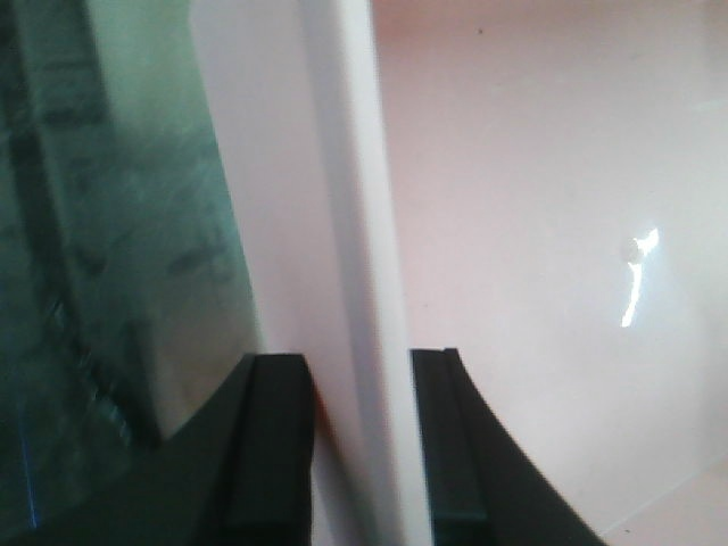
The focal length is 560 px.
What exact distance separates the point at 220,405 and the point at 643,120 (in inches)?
8.39

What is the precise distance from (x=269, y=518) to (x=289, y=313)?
0.060 metres

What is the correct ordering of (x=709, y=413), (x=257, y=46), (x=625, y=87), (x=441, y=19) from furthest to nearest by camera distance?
1. (x=709, y=413)
2. (x=625, y=87)
3. (x=441, y=19)
4. (x=257, y=46)

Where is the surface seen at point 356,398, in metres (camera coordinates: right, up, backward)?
(0.001, -0.022, -0.084)

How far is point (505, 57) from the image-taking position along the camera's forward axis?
0.199 meters

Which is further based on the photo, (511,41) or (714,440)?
(714,440)

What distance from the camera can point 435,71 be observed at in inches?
7.42

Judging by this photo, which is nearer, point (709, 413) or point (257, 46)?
point (257, 46)

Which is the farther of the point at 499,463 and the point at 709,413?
the point at 709,413

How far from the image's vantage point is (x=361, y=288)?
78 millimetres

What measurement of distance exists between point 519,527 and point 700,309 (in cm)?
23.4

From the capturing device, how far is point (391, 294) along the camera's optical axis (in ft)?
0.250

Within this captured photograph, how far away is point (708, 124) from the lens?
0.812 feet

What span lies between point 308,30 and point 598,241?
0.602 ft

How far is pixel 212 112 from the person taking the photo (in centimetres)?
16.3

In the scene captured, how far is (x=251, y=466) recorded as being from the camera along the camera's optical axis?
7.9cm

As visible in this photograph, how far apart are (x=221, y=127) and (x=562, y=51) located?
131 mm

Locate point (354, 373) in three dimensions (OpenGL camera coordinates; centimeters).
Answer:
(0.0, -1.9, -8.3)

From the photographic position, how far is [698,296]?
0.253 meters

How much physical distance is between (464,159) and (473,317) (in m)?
0.058

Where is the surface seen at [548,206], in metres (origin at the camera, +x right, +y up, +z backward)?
(0.075, 0.016, -0.213)

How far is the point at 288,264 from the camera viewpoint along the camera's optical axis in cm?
12.0

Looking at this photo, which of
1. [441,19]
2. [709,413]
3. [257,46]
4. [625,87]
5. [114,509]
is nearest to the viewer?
[114,509]
